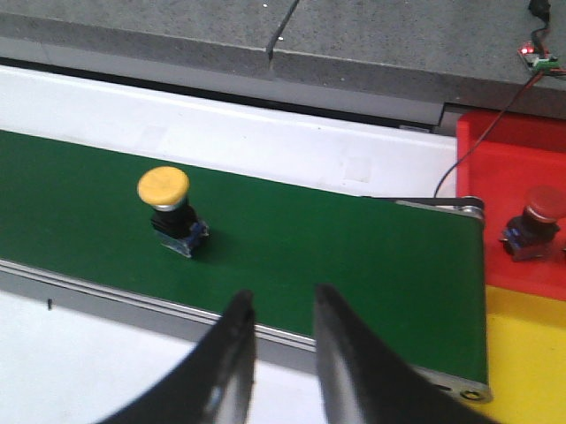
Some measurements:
In this image, the depth of the surface at 44,397 is roughly 14.8 in.
The 3D distance between the surface at 132,147 and the surface at 213,212 comes to 8.8 in.
Looking through the camera, the surface at 213,212 is about 16.2 in away.
From the look of it, the surface at 331,89 is 22.1 in from the camera.
For the surface at 548,56 versus the surface at 132,147, the deeper object is the surface at 132,147.
The real-world distance between the surface at 331,89 and the surface at 338,210 is approximately 8.7 in.
